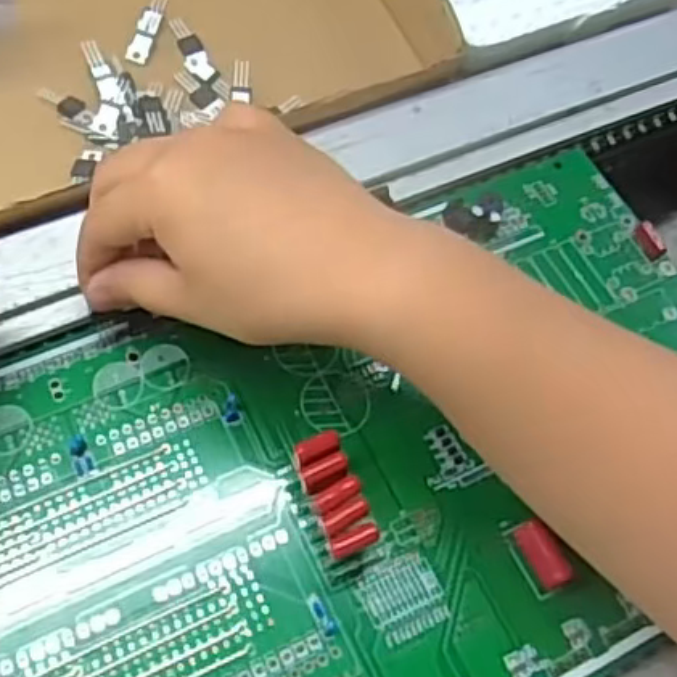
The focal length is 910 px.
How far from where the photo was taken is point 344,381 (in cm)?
35.5

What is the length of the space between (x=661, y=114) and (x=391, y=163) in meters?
0.148

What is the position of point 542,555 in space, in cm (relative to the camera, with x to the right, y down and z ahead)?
(6.8, 7.2, 32.5)

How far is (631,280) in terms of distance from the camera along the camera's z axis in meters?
0.395

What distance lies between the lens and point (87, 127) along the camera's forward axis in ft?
1.265

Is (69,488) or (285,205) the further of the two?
(69,488)

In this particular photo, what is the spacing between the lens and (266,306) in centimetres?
28.4

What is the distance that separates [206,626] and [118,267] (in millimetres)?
122

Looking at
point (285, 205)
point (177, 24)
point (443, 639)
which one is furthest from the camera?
point (177, 24)

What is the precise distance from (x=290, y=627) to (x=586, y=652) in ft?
0.324

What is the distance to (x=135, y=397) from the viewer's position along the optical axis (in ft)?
1.119

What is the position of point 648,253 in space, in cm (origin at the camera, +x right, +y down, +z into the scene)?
(13.3, -3.8, 40.1)

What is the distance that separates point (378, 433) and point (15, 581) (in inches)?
5.33

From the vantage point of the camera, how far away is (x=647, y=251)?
0.400 meters

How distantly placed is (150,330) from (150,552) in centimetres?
8.3

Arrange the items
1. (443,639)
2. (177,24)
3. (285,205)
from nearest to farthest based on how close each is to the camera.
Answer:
(285,205)
(443,639)
(177,24)

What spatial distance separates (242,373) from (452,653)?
0.120 m

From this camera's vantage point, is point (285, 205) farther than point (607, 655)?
No

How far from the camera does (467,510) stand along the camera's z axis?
1.126ft

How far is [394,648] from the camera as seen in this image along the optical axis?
316mm

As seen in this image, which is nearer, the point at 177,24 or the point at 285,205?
the point at 285,205

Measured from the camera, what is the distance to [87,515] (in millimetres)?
320

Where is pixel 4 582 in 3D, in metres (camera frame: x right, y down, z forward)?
(-0.111, 0.080, 0.307)
